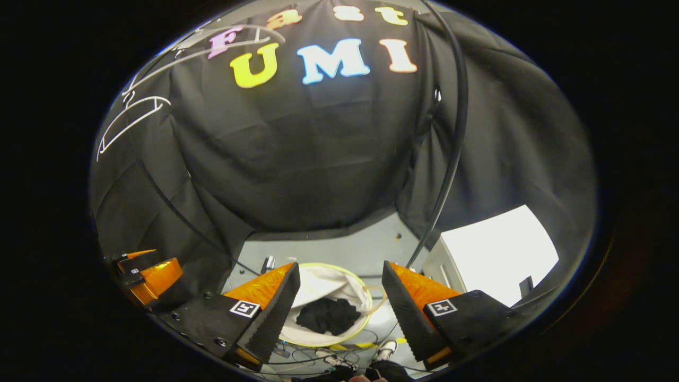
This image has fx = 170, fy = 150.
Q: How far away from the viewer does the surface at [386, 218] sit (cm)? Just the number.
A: 121.0
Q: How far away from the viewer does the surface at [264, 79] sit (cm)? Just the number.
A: 63.0
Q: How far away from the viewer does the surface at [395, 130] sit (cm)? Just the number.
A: 84.1
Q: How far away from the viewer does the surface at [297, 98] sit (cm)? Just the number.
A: 70.9
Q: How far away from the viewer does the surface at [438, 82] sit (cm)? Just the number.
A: 61.5
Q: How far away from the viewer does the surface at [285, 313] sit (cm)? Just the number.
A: 8.7
